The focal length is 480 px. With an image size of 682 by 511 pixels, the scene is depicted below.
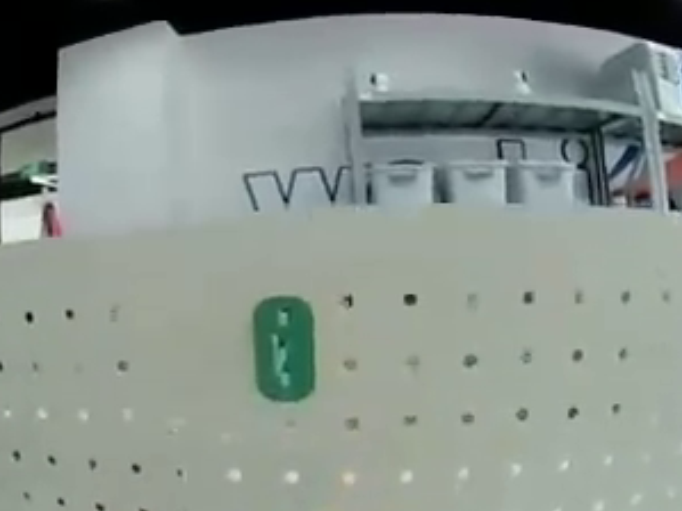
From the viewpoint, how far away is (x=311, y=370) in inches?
7.71

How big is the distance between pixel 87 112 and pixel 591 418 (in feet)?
9.367

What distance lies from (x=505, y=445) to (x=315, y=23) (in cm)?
287.7

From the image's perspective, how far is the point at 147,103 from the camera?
2.439 metres

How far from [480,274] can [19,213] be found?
3855 millimetres

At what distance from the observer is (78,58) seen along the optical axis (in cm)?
243.5

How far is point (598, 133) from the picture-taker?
2.563 m

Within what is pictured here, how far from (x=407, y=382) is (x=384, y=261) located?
51mm

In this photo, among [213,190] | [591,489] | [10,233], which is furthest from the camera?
[10,233]

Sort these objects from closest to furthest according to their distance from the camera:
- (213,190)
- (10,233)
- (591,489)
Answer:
(591,489)
(213,190)
(10,233)

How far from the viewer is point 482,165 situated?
6.727 ft

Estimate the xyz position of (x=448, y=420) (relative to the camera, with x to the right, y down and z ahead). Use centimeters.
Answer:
(4.8, 6.9, 19.6)

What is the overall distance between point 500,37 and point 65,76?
262.7cm

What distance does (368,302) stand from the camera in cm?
19.6

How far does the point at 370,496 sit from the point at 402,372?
0.193 ft

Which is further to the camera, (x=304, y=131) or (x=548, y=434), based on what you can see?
(x=304, y=131)

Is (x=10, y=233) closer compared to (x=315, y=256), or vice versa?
(x=315, y=256)

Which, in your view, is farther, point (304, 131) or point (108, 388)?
point (304, 131)

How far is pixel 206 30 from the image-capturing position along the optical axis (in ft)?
8.696

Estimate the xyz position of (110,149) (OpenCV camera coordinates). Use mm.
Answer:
(-1240, -628, 2418)

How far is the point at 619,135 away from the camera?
2.548 metres

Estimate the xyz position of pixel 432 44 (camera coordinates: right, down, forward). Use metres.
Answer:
(0.582, -1.261, 2.663)

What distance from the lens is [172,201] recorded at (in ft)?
8.019
